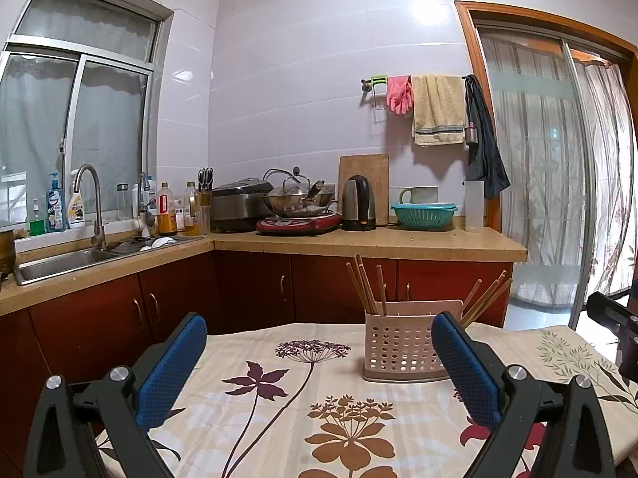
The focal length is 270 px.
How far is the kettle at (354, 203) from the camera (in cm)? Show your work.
Actual span ≈ 14.0 cm
Edge pixels: (342, 203), (374, 203)
Span in pixels = 374 - 342 = 32 px
Depth = focal length × actual span / span in pixels = 270 × 14.0 / 32 = 118.1 cm
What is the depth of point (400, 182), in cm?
130.6
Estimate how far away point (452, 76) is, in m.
1.04
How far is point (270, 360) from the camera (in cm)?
54.8
